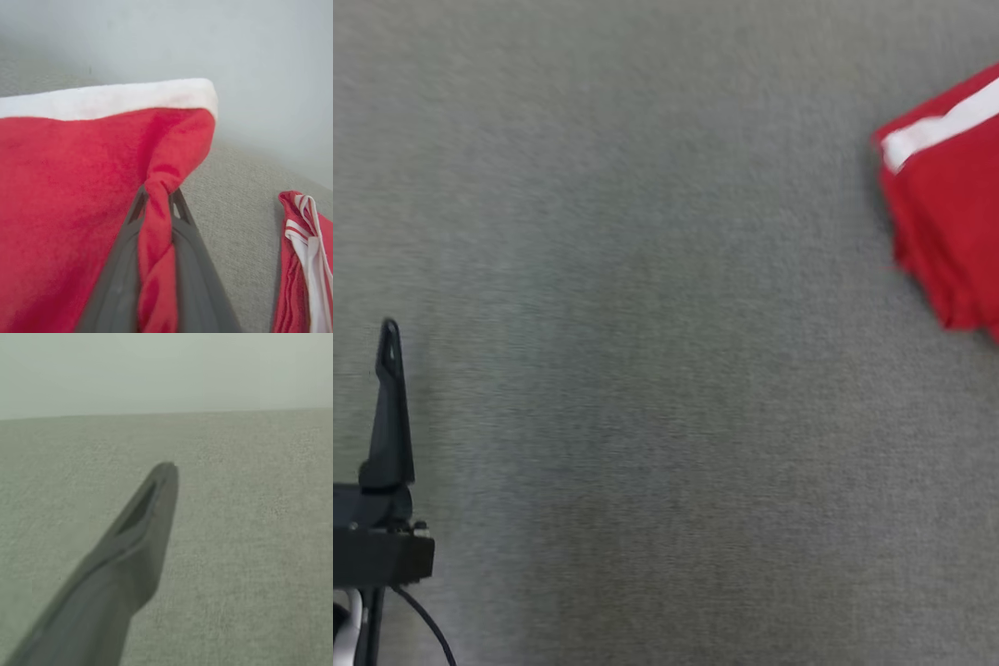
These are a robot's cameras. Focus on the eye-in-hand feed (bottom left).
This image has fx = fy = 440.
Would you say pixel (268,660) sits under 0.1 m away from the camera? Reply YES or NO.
NO
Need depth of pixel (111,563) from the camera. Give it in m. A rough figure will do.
about 0.08 m
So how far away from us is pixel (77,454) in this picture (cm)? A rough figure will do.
about 34 cm
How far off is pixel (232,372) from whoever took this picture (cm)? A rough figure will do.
about 51 cm
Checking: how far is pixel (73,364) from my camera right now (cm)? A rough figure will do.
about 53 cm
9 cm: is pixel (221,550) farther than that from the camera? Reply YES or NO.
YES
